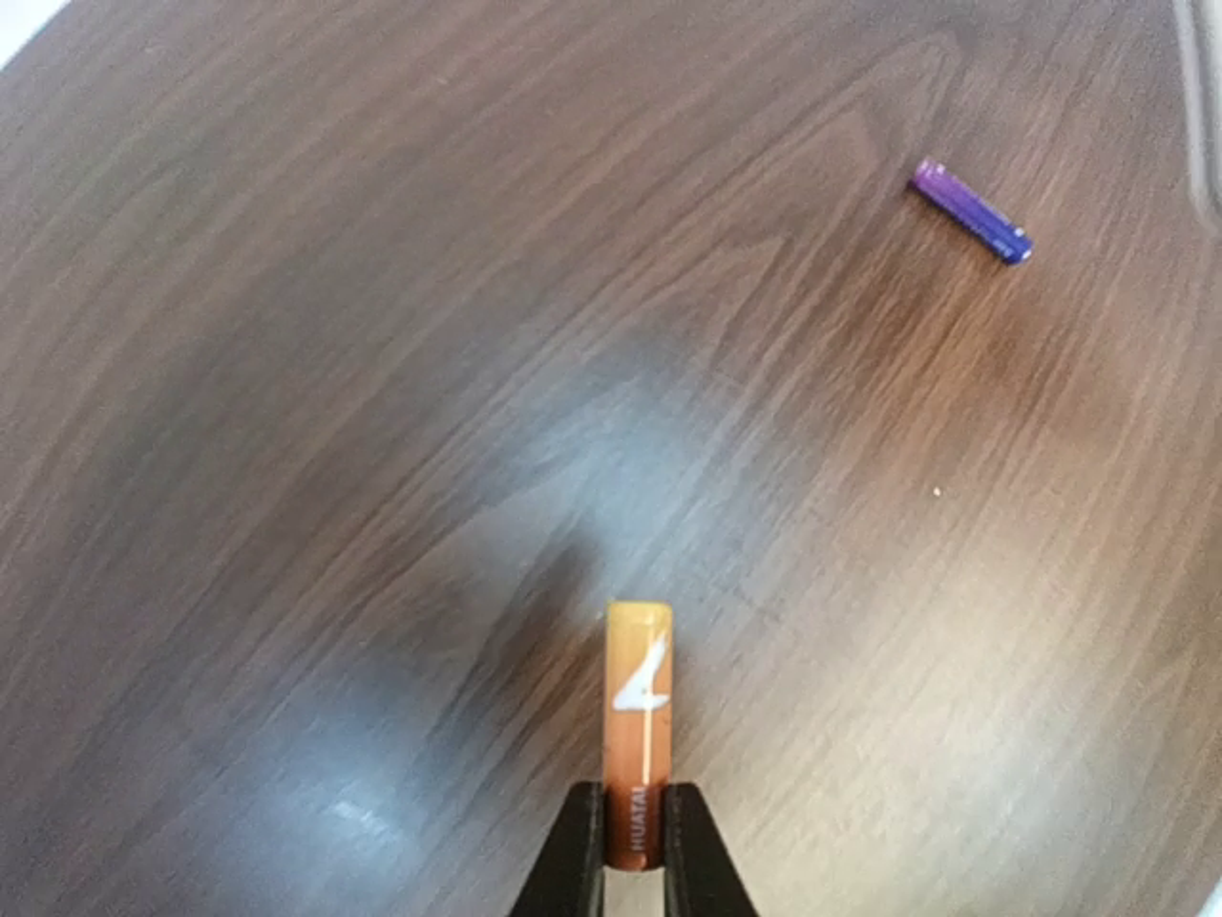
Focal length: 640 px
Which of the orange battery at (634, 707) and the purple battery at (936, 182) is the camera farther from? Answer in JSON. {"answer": "purple battery"}
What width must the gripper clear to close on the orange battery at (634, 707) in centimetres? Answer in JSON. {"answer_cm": 1.0}
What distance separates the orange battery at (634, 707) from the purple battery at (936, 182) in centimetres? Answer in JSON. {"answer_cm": 17.3}
